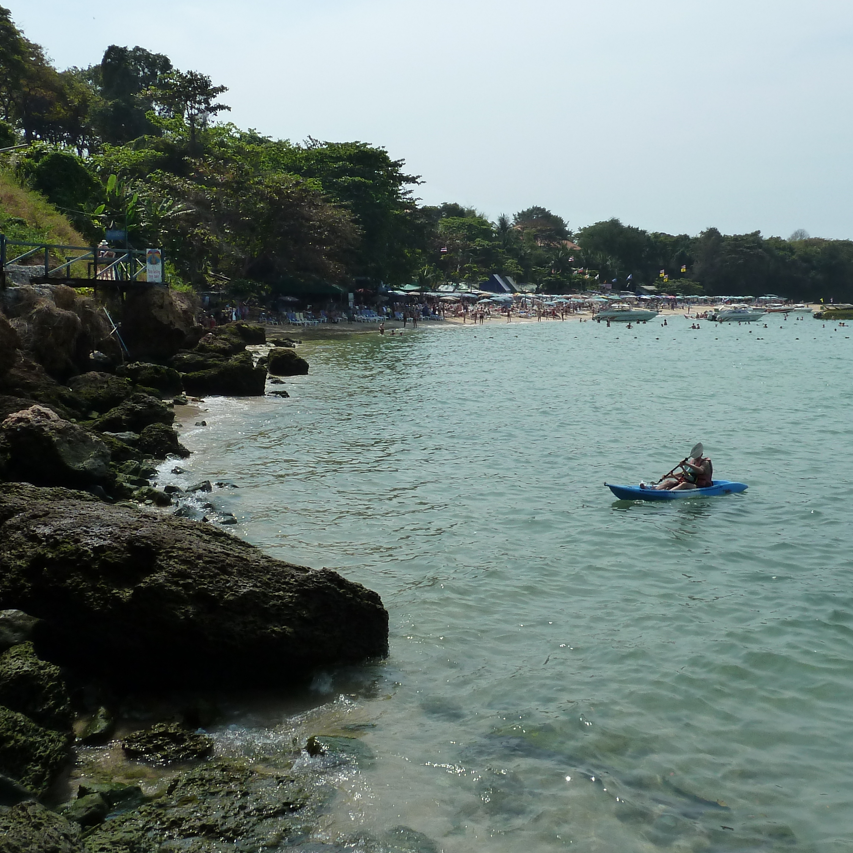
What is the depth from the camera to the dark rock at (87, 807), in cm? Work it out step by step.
Edge pixels: (65, 818), (107, 801)
Physical span parallel to the image plane ~ 24.1 cm
Span in pixels = sqrt((107 - 65)**2 + (818 - 801)**2) = 45 px
Focal length ~ 970 px
Depth = focal length * physical span / span in pixels = 970 * 24.1 / 45 = 519.5 cm
